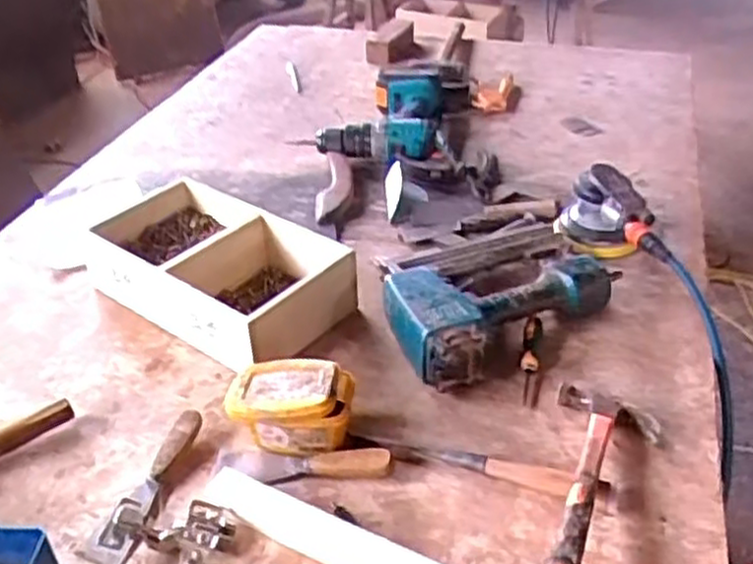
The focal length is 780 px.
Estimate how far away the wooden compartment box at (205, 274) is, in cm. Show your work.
Edge pixels: (93, 225), (329, 329)
Real size ≈ 31.4 cm
Apparent size = √((329 - 93)² + (329 - 225)²) = 258 px
Depth = focal length × real size / apparent size = 780 × 31.4 / 258 = 94.9 cm
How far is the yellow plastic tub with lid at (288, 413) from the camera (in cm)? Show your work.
Edge pixels: (222, 404), (351, 404)
Real size ≈ 12.6 cm
Apparent size = 351 - 222 = 129 px
Depth = focal length × real size / apparent size = 780 × 12.6 / 129 = 76.2 cm
